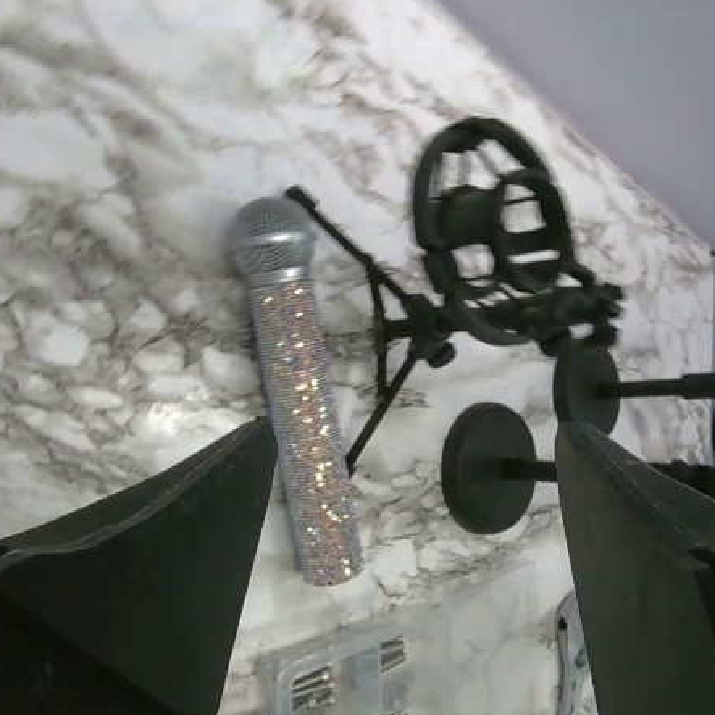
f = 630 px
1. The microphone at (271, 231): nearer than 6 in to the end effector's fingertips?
no
